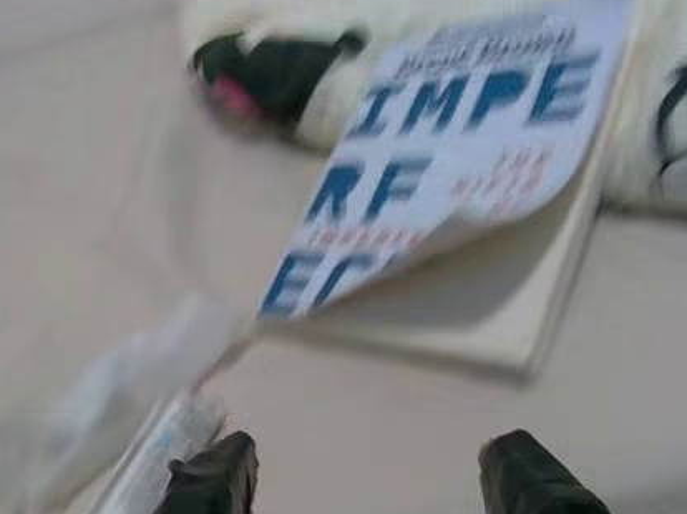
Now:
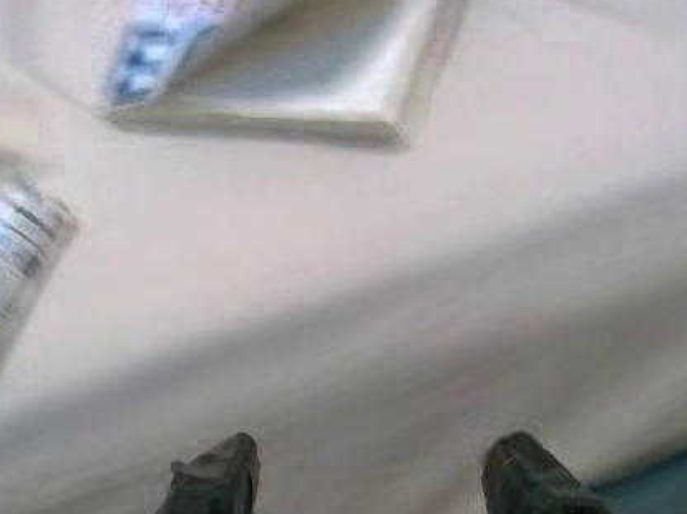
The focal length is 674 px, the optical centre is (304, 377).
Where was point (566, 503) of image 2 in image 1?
on the gripper
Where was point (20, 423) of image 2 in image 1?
out of view
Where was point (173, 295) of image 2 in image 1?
[317, 513]
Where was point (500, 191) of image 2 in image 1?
[631, 439]
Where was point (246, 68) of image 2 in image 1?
[389, 296]
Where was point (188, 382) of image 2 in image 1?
out of view
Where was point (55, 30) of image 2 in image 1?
[213, 234]
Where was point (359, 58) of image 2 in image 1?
[496, 299]
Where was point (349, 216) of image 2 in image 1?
hidden
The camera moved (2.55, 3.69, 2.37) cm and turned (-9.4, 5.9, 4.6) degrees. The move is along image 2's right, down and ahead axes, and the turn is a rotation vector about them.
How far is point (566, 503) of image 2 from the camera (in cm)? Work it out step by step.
Match in image 1: it moves with the camera, so can't triangulate
Depth ≈ 8.2 cm
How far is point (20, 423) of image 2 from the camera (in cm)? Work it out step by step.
Match in image 1: out of view, so can't triangulate
Depth ≈ 23.1 cm
